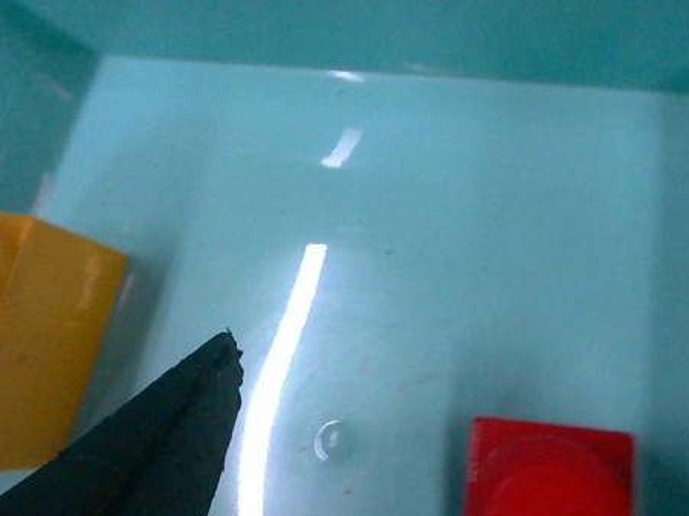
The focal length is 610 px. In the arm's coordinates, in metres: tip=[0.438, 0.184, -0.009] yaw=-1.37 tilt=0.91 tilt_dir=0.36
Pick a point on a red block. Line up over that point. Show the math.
Red block: pixel (549, 495)
Where the gripper would land: (518, 392)
Gap right in the image ≈ 0.008 m
Gap up in the image ≈ -0.021 m
Image right, in the arm's axes = (cos(yaw), sin(yaw)) = (cos(-1.37), sin(-1.37)) = (0.199, -0.980)
Image up, in the arm's axes = (-sin(yaw), cos(yaw)) = (0.980, 0.199)
Move = gap right * image right + gap up * image up = 0.008 * (0.199, -0.980) + (-0.021) * (0.980, 0.199) = (-0.019, -0.012) m
New position = tip + move = (0.438, 0.184) + (-0.019, -0.012) = (0.419, 0.172) m
Length of the move = sqrt((-0.019)^2 + (-0.012)^2) = 0.022 m
Lined up to begin with (within 0.02 m)? 0.022 >= 0.02, so no
